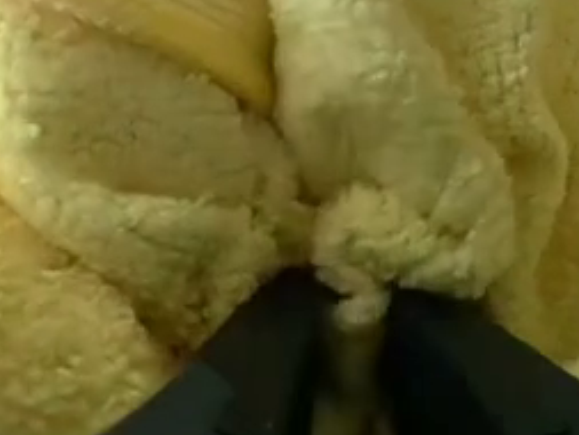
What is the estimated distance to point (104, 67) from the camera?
0.086m

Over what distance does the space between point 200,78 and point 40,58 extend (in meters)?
0.019

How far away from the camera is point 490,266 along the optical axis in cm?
8.9

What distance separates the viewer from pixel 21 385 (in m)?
0.080

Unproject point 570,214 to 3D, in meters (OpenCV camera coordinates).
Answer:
(0.039, -0.001, 0.104)

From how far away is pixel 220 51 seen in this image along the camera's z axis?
0.297 ft

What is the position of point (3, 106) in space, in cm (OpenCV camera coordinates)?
(-3.3, -1.3, 8.5)

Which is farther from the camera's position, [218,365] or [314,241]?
[314,241]

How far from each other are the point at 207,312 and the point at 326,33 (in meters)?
0.037

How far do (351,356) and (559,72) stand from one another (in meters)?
0.049

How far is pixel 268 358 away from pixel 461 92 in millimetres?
42

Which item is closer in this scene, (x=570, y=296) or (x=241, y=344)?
(x=241, y=344)

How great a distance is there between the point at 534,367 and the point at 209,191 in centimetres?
4.3

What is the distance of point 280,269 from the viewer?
98 millimetres

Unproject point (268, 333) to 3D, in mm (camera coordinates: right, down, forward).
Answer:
(-2, 12, 81)

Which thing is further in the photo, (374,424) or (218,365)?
(374,424)

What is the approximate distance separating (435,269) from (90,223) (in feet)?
0.134

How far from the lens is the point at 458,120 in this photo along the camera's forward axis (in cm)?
8.9

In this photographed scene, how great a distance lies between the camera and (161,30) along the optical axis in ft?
0.284

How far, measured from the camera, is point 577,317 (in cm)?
10.1

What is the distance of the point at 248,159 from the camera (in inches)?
3.65
